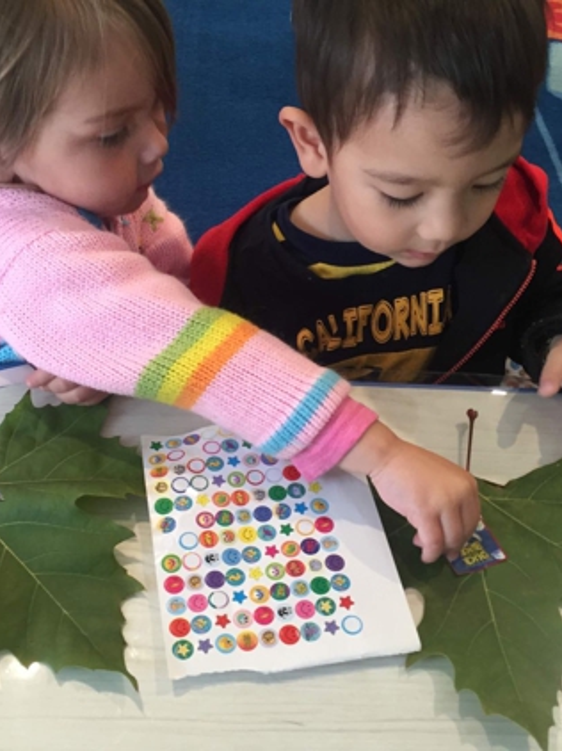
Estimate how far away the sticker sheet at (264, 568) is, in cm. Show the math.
Endpoints: (152, 552), (391, 552)
Physical size ≈ 15.9 cm
Apparent size = 391 - 152 = 239 px
Focal length ≈ 800 px
Distance from the camera = focal length · physical size / apparent size = 800 · 15.9 / 239 = 53.2 cm
